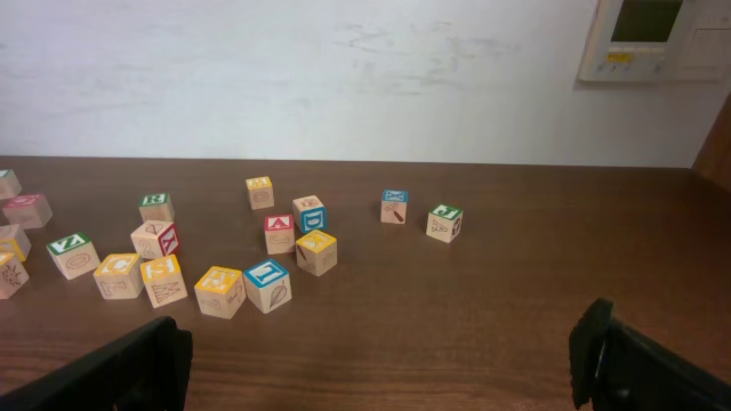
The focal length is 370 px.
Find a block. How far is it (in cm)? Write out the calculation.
Position in the image: (219, 287)
Opposite edges: (194, 287), (245, 297)
Size in pixels = √((245 − 194)² + (297 − 287)²) = 52 px
Actual size ≈ 4.3 cm
Distance from the camera = focal length × actual size / size in pixels = 370 × 4.3 / 52 = 30.6 cm
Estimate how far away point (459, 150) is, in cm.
63.4
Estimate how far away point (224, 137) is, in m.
0.619
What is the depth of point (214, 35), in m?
0.540
